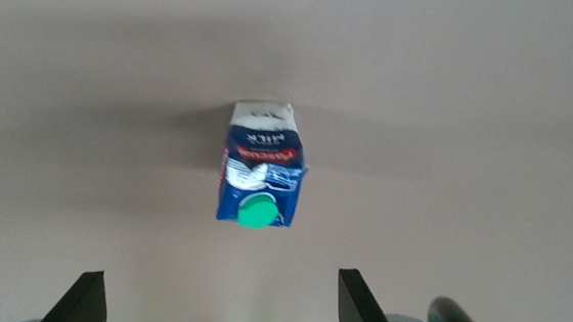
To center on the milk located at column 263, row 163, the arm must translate right.
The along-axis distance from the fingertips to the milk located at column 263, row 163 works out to 170 mm.
